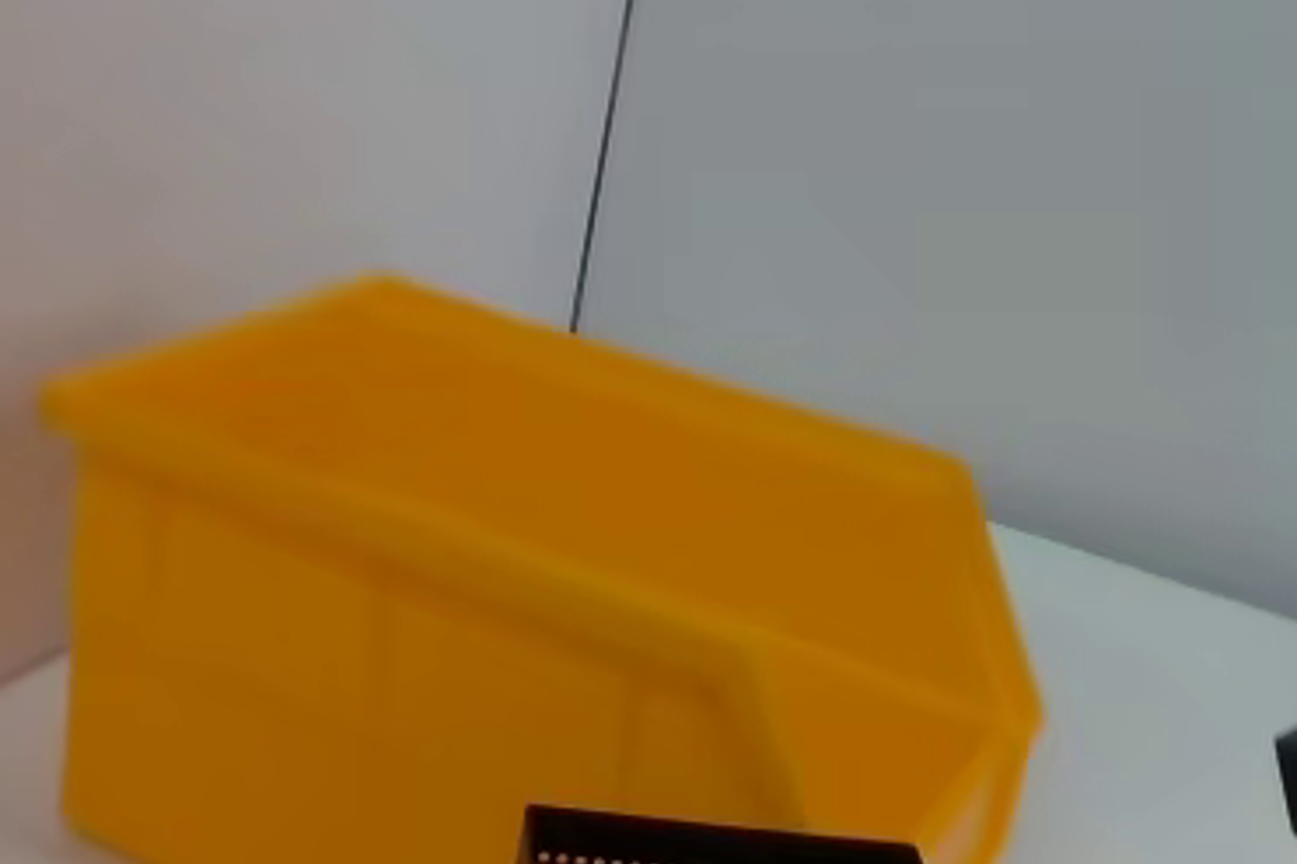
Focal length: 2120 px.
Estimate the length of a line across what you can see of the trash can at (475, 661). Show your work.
True span: about 24.3 cm
Edges: (73, 532), (1012, 834)
Apparent span = sqrt((1012 - 73)^2 + (834 - 532)^2) = 986 px
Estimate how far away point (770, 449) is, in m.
0.548
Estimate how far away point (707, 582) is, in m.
0.565
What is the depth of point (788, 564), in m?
0.556
